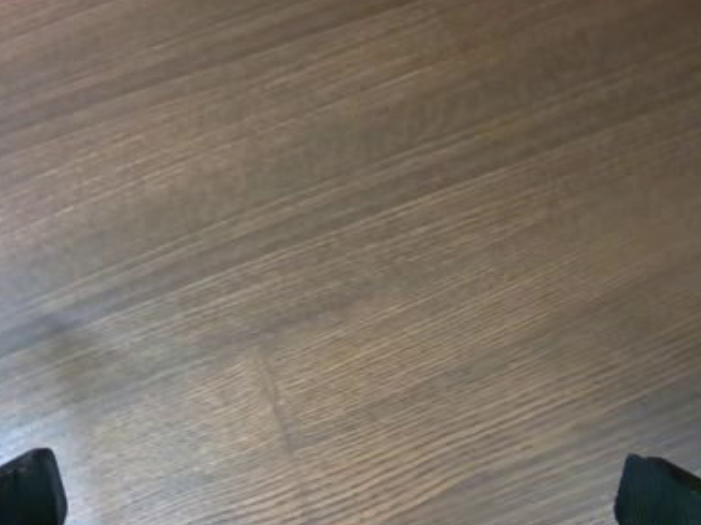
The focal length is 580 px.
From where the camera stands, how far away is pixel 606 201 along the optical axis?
1.021ft

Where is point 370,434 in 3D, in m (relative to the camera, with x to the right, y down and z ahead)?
(0.010, 0.084, 0.284)

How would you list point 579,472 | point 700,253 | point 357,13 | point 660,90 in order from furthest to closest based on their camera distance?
1. point 357,13
2. point 660,90
3. point 700,253
4. point 579,472

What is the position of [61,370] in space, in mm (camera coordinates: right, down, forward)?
(-151, 56, 303)

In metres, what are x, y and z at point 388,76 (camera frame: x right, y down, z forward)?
(0.022, -0.110, 0.343)

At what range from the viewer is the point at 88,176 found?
33.6cm

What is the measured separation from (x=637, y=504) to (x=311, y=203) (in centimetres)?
25.2

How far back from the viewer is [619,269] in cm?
30.0

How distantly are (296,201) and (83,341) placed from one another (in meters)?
0.135

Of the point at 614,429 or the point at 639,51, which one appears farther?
the point at 639,51

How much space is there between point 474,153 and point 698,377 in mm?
161

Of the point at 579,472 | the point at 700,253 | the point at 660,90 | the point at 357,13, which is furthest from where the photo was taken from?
the point at 357,13

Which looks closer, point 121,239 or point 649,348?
point 649,348

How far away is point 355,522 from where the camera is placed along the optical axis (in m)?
0.273

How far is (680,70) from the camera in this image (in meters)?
0.332

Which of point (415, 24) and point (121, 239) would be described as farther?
point (415, 24)

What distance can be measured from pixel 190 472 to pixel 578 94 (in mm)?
292

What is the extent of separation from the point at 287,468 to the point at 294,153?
0.170 metres

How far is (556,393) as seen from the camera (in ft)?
0.931

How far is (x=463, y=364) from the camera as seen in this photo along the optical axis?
0.954 feet

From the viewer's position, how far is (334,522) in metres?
0.273

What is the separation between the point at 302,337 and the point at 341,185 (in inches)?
3.43

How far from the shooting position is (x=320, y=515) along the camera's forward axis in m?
0.275
